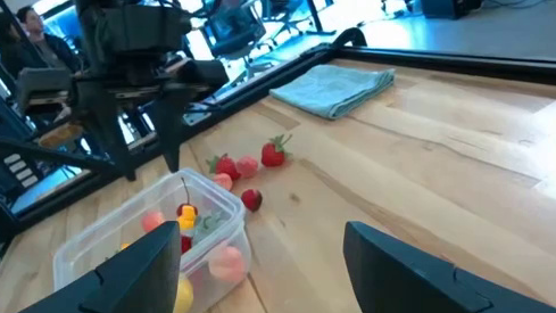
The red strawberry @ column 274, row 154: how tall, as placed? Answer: 1.1 inches
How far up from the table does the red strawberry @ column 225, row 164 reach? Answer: 1.1 inches
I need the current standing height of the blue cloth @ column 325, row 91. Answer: 0.6 inches
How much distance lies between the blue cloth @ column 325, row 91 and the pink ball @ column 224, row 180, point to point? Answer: 9.6 inches
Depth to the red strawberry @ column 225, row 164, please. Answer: 19.6 inches
